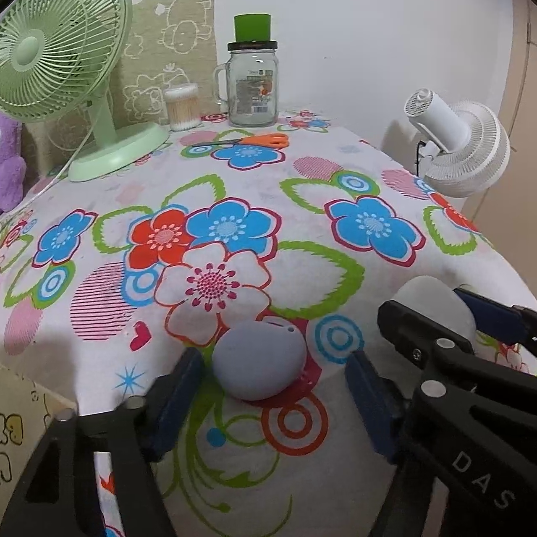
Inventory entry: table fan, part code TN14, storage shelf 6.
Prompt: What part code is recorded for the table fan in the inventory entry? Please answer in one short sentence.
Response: The recorded part code is TN14.

Prompt: I'm wondering whether the lilac case near (258, 360) is less wide than 11 cm. Yes or no?
Response: yes

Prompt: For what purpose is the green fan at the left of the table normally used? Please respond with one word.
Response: Cooling

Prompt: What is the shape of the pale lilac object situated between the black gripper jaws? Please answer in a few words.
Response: A smooth, rounded oval

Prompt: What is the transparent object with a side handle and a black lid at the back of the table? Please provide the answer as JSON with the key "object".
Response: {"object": "jar"}

